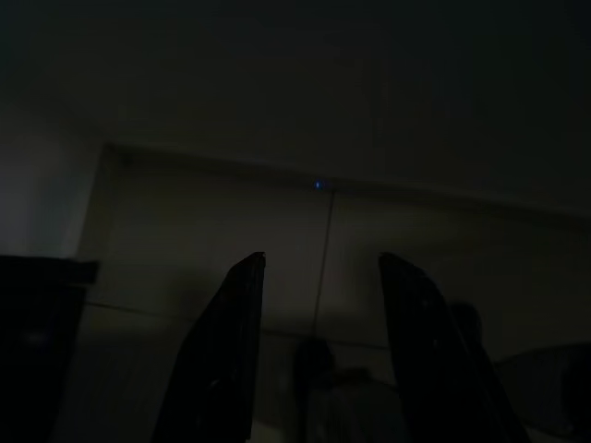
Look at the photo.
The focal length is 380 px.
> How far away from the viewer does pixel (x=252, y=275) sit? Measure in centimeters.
roughly 10 cm
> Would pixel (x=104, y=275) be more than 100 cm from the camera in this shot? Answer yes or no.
no
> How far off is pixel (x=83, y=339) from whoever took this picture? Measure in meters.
roughly 0.60 m
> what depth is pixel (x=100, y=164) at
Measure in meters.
roughly 0.58 m
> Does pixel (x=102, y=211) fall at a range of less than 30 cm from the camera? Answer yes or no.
no
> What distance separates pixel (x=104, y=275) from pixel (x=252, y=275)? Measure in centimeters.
roughly 60 cm
